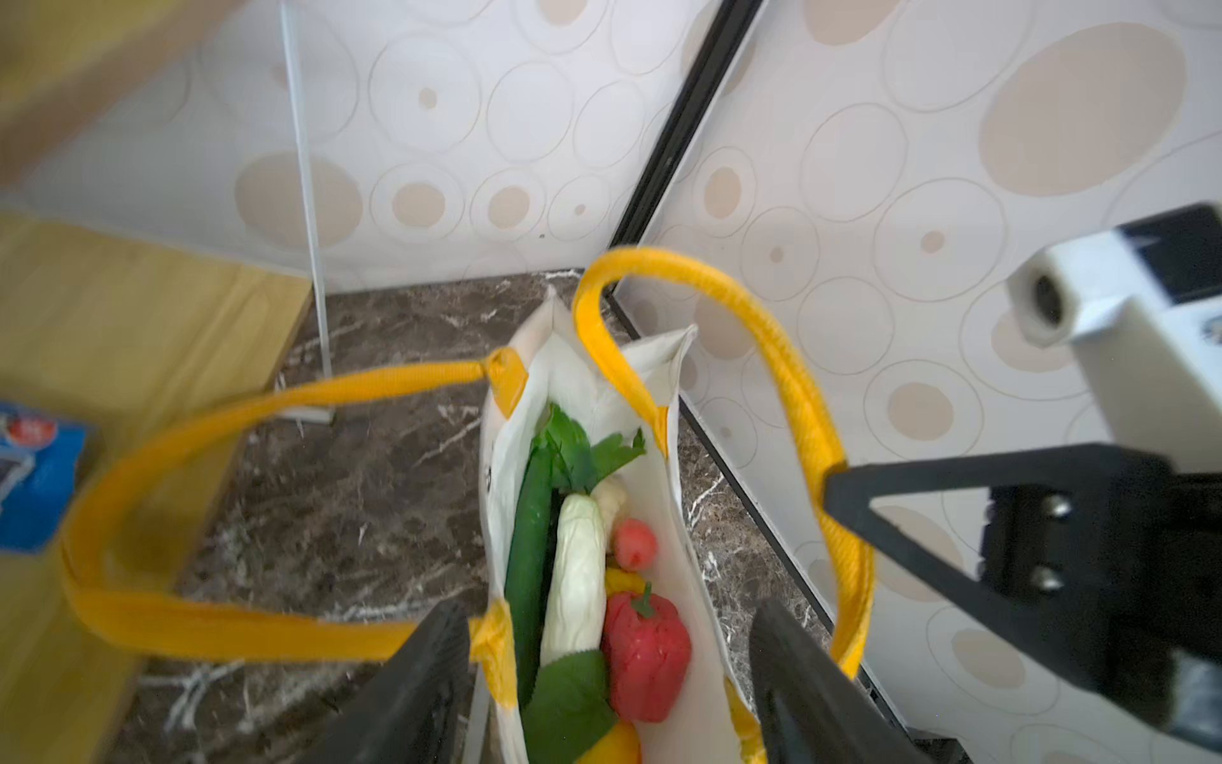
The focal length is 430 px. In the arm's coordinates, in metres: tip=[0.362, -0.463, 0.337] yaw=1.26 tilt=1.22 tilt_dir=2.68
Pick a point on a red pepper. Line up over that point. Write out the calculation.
Red pepper: pixel (645, 654)
Going straight down, the gripper lands at: (428, 741)
Gap right in the picture ≈ 0.118 m
Gap up in the picture ≈ 0.039 m
Picture right, in the arm's axes = (cos(yaw), sin(yaw)) = (cos(1.26), sin(1.26)) = (0.306, 0.952)
Picture up, in the arm's axes = (-sin(yaw), cos(yaw)) = (-0.952, 0.306)
Move = gap right × picture right + gap up × picture up = 0.118 × (0.306, 0.952) + 0.039 × (-0.952, 0.306) = (-0.001, 0.124) m
Goal = tip + move = (0.362, -0.463) + (-0.001, 0.124) = (0.361, -0.339) m
Length of the move = √((-0.001)² + 0.124²) = 0.124 m
Lined up already (within 0.02 m)? 0.124 ≥ 0.02, so no
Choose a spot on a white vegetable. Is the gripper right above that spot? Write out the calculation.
White vegetable: pixel (575, 575)
Going straight down, the gripper lands at: (428, 741)
Gap right in the picture ≈ 0.069 m
Gap up in the picture ≈ 0.085 m
Picture right, in the arm's axes = (cos(yaw), sin(yaw)) = (cos(1.26), sin(1.26)) = (0.306, 0.952)
Picture up, in the arm's axes = (-sin(yaw), cos(yaw)) = (-0.952, 0.306)
Move = gap right × picture right + gap up × picture up = 0.069 × (0.306, 0.952) + 0.085 × (-0.952, 0.306) = (-0.060, 0.092) m
Goal = tip + move = (0.362, -0.463) + (-0.060, 0.092) = (0.302, -0.371) m
Length of the move = √((-0.060)² + 0.092²) = 0.110 m
Lined up (within 0.02 m)? 0.110 ≥ 0.02, so no
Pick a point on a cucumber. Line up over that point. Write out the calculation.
Cucumber: pixel (529, 542)
Going straight down, the gripper lands at: (428, 741)
Gap right in the picture ≈ 0.039 m
Gap up in the picture ≈ 0.114 m
Picture right, in the arm's axes = (cos(yaw), sin(yaw)) = (cos(1.26), sin(1.26)) = (0.306, 0.952)
Picture up, in the arm's axes = (-sin(yaw), cos(yaw)) = (-0.952, 0.306)
Move = gap right × picture right + gap up × picture up = 0.039 × (0.306, 0.952) + 0.114 × (-0.952, 0.306) = (-0.097, 0.072) m
Goal = tip + move = (0.362, -0.463) + (-0.097, 0.072) = (0.265, -0.391) m
Length of the move = √((-0.097)² + 0.072²) = 0.121 m
Lined up already (within 0.02 m)? 0.121 ≥ 0.02, so no
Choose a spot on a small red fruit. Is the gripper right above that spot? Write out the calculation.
Small red fruit: pixel (635, 542)
Going straight down, the gripper lands at: (428, 741)
Gap right in the picture ≈ 0.128 m
Gap up in the picture ≈ 0.123 m
Picture right, in the arm's axes = (cos(yaw), sin(yaw)) = (cos(1.26), sin(1.26)) = (0.306, 0.952)
Picture up, in the arm's axes = (-sin(yaw), cos(yaw)) = (-0.952, 0.306)
Move = gap right × picture right + gap up × picture up = 0.128 × (0.306, 0.952) + 0.123 × (-0.952, 0.306) = (-0.078, 0.159) m
Goal = tip + move = (0.362, -0.463) + (-0.078, 0.159) = (0.284, -0.304) m
Length of the move = √((-0.078)² + 0.159²) = 0.177 m
Lined up (within 0.02 m)? 0.177 ≥ 0.02, so no
